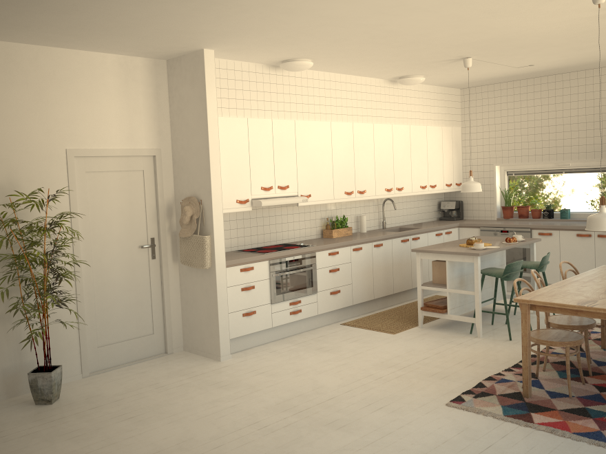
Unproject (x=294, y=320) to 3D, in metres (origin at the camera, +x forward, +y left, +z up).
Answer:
(6.49, 0.09, -0.99)

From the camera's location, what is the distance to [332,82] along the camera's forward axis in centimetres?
717

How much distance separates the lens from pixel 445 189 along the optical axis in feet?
29.5

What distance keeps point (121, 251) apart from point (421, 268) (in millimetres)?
3123

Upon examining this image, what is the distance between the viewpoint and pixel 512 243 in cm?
670

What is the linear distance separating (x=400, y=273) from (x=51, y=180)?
4.45m

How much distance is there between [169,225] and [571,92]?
5573mm

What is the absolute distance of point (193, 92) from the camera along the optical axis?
5656 mm

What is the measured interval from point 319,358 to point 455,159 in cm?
460

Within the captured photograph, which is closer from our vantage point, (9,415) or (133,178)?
(9,415)

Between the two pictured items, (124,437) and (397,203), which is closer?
(124,437)

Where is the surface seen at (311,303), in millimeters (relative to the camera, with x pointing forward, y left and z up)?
(6678, -93, -829)

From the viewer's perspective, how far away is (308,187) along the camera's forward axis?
6.92m

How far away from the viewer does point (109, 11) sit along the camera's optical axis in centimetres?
415

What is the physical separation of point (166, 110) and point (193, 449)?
335 centimetres

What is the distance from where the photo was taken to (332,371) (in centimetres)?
533

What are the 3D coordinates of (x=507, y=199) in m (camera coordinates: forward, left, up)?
(8.85, -2.92, 0.40)

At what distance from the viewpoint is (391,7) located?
14.6ft

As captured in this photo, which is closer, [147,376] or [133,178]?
[147,376]

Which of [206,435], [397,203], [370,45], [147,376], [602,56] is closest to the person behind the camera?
[206,435]

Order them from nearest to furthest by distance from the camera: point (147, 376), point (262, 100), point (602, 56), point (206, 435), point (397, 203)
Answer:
point (206, 435), point (147, 376), point (262, 100), point (602, 56), point (397, 203)

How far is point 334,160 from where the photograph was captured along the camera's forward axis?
7.22 meters

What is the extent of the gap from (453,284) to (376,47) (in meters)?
2.56
